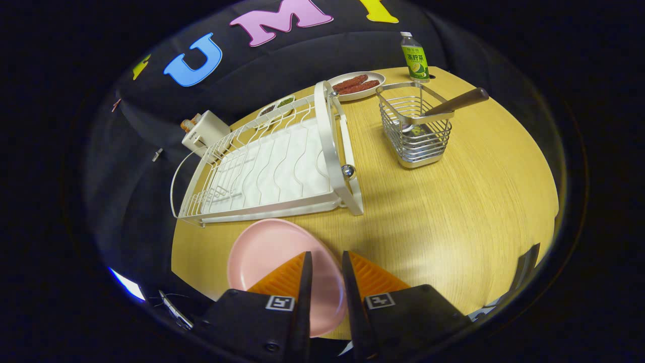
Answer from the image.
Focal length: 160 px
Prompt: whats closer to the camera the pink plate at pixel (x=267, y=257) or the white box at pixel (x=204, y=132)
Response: the pink plate

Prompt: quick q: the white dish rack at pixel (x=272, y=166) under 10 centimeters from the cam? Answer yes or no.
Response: no

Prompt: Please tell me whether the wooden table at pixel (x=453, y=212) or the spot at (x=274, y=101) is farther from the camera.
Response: the spot at (x=274, y=101)

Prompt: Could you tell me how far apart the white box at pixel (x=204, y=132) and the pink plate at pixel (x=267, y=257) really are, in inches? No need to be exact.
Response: approximately 19 inches

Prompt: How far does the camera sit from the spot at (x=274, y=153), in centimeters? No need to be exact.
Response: approximately 35 centimeters

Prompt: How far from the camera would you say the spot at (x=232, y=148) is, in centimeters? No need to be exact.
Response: approximately 48 centimeters

